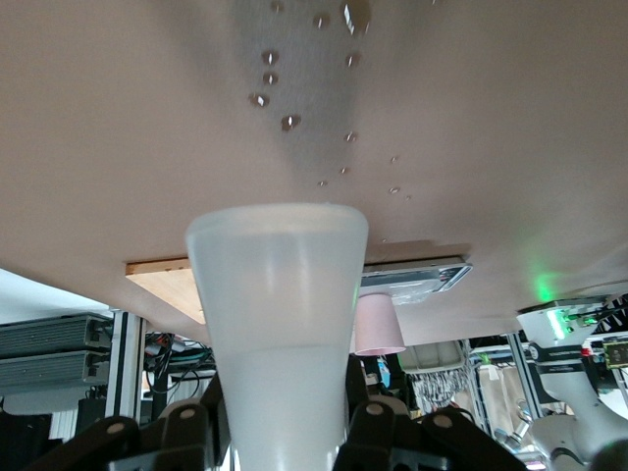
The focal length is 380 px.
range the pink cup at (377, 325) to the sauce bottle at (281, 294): 0.469 m
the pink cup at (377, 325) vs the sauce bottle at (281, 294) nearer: the sauce bottle
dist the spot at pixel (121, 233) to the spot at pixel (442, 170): 0.329 m
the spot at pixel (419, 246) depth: 0.528 m
